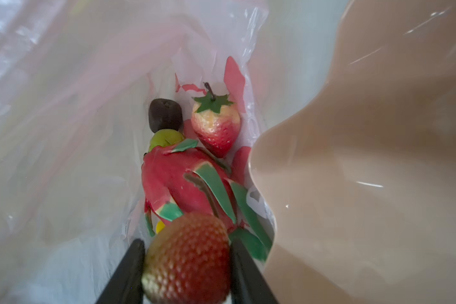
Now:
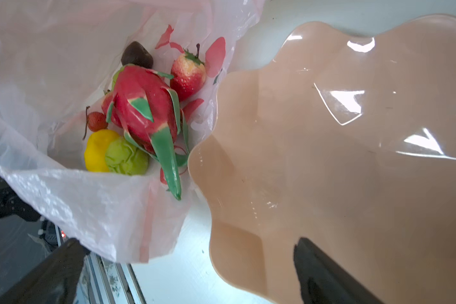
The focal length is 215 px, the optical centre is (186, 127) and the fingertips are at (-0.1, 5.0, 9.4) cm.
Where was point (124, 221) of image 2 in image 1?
out of view
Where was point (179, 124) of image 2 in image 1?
[230, 211]
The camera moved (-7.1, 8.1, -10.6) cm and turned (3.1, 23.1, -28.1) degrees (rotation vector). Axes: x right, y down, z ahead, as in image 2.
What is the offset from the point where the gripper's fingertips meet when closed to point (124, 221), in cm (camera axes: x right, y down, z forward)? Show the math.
Same point in image 1: out of view, so can't triangulate
Depth by eye ≈ 14.9 cm
Right of the camera ≈ -4.3 cm
Down from the camera ≈ 6.1 cm
From the fingertips = (right, down, depth) - fingertips = (-4.3, 6.1, 14.9) - (-0.1, 5.0, 9.4) = (-4.2, 1.1, 5.5) cm
Would the fingertips close on that exact spot? no
